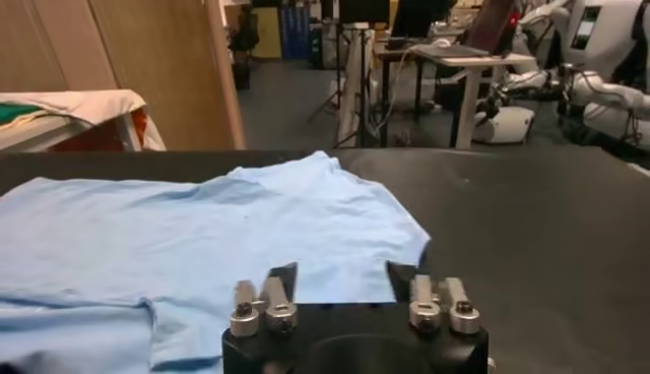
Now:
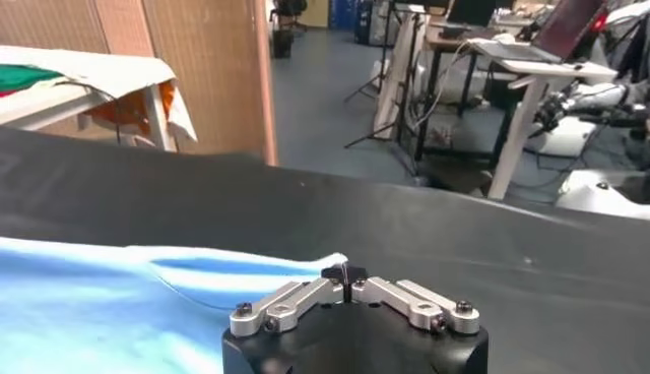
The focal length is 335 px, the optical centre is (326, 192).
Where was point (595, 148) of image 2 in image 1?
[538, 133]
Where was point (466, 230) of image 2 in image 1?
[418, 168]
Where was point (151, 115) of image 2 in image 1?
[126, 142]
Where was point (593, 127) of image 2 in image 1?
[532, 113]
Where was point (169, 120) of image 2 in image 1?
[143, 146]
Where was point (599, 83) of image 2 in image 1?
[526, 72]
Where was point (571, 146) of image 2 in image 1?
[516, 133]
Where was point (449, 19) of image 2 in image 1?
[392, 35]
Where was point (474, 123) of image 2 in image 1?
[430, 125]
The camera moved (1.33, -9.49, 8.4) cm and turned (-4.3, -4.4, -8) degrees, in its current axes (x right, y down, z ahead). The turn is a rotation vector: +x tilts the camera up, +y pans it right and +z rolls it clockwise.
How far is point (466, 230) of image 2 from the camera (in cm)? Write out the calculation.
Same point in image 1: (418, 168)
Lens distortion: small
Corrected for the turn = (418, 168) rotated by (4.3, 4.4, 8) degrees = (451, 157)
Shift in y = 157 − 230 = -73 px
Pixels from centre = 157 − 192 = -35 px
Depth = (focal length × move down − pixels from centre × move ahead) / shift = (335 × (-9.49) − (-35) × 8.4) / (-73) = (-3179.15 − (-294)) / (-73) = -2885.15 / (-73) = 39.5 cm
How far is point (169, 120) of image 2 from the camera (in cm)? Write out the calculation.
Same point in image 1: (143, 146)
Lens distortion: small
Corrected for the turn = (143, 146) rotated by (4.3, 4.4, 8) degrees = (182, 99)
Shift in y = 99 − 120 = -21 px
Pixels from centre = 99 − 192 = -93 px
Depth = (focal length × move down − pixels from centre × move ahead) / shift = (335 × (-9.49) − (-93) × 8.4) / (-21) = (-3179.15 − (-781.2)) / (-21) = -2397.95 / (-21) = 114.2 cm
